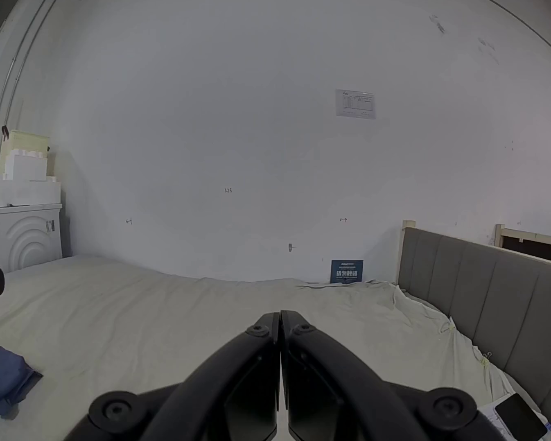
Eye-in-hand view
Question: At what distance from the camera does the spot at (217, 243) appear? Answer in m. Format: JSON
Answer: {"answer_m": 1.23}

Question: distance from camera to the spot at (82, 153)? Answer in m. Format: JSON
Answer: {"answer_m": 1.24}

Question: Which one is closer up, the spot at (125, 340) or the spot at (141, 207)? Format: JSON
Answer: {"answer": "spot at (125, 340)"}

Question: How far from the spot at (217, 243) is the spot at (141, 207)? Answer in m. Format: JSON
Answer: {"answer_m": 0.52}

